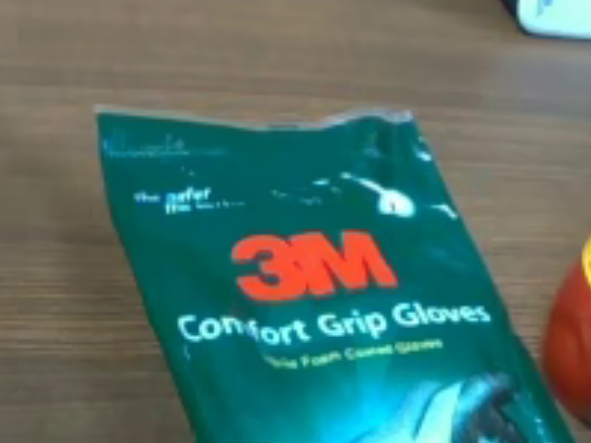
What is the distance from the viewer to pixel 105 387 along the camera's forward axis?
1.004 ft

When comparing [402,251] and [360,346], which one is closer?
[360,346]

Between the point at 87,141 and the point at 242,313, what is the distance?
0.119 metres

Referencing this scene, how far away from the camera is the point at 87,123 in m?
0.398

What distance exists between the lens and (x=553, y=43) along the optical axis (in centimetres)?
54.2

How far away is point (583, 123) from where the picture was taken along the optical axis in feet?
1.597

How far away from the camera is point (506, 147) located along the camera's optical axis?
0.455m

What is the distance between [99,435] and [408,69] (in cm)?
26.5

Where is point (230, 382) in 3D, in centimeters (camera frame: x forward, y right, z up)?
(29.0, -1.9, -4.7)

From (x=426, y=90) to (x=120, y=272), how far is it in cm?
20.0

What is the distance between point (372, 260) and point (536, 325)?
0.236 feet

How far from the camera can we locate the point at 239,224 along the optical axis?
0.344 m

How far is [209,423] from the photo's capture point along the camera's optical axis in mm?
275

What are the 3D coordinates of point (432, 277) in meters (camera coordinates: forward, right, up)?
(0.350, 0.049, -0.020)

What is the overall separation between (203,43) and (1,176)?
13.7cm

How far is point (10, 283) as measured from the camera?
1.073ft

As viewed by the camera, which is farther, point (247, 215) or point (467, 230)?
point (467, 230)

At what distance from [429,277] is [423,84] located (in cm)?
15.7

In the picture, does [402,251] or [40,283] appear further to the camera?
[402,251]

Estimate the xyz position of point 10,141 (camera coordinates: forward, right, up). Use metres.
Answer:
(0.380, -0.112, 0.032)

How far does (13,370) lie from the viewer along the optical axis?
303mm

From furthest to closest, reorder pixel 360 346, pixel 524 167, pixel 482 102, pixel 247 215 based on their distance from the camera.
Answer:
1. pixel 482 102
2. pixel 524 167
3. pixel 247 215
4. pixel 360 346

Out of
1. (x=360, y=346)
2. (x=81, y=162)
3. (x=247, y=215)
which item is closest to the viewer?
(x=360, y=346)
